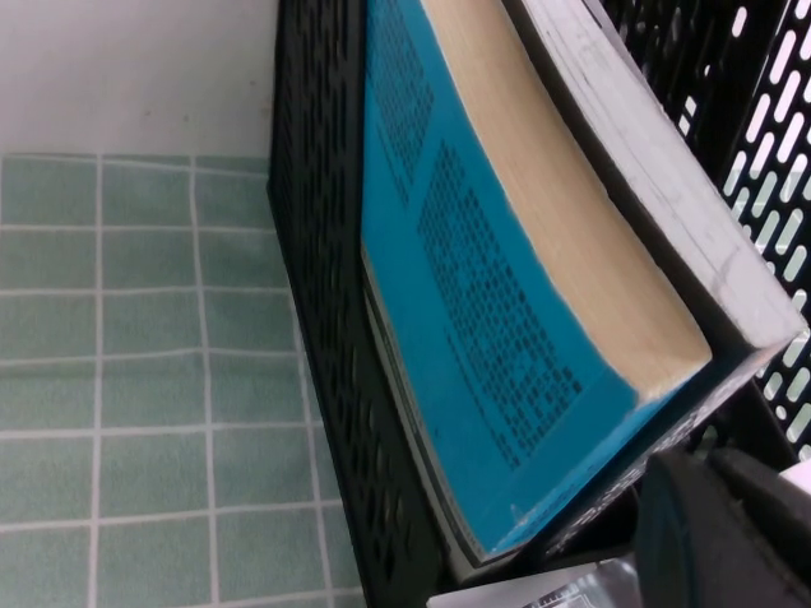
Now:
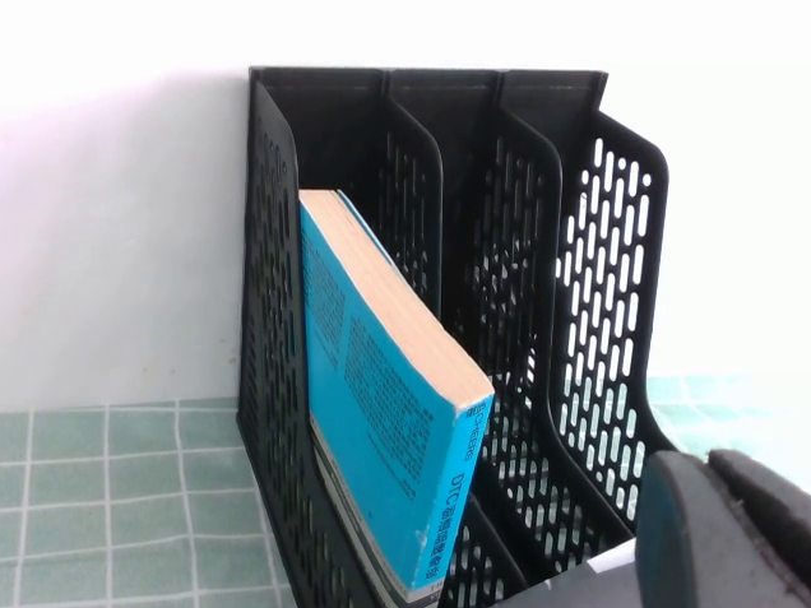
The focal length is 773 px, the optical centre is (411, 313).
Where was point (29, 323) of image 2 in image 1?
out of view
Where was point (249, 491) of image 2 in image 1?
[280, 292]
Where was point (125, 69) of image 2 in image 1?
out of view
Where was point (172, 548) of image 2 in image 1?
[181, 365]
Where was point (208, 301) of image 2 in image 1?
[228, 26]
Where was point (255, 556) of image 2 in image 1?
[285, 382]
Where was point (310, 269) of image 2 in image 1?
[375, 21]
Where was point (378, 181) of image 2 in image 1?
out of view
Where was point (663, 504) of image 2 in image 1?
on the gripper
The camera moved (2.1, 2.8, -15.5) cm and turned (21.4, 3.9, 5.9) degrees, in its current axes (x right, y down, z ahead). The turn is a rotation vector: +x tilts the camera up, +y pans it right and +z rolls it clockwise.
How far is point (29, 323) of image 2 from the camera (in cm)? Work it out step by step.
Same point in image 1: out of view, so can't triangulate
Depth ≈ 53.4 cm
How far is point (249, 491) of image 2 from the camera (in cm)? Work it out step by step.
Same point in image 1: (280, 292)
Lens distortion: small
Corrected for the turn = (280, 292) rotated by (-21.4, -3.9, -5.9) degrees = (228, 612)
Shift in y = 612 − 491 = 121 px
Pixels from centre = 612 − 313 = 299 px
Depth = (focal length × move down − pixels from centre × move ahead) ÷ shift = (773 × 2.8 − 299 × (-15.5)) ÷ 121 = (2164.4 − (-4634.5)) ÷ 121 = 6798.9 ÷ 121 = 56.2 cm
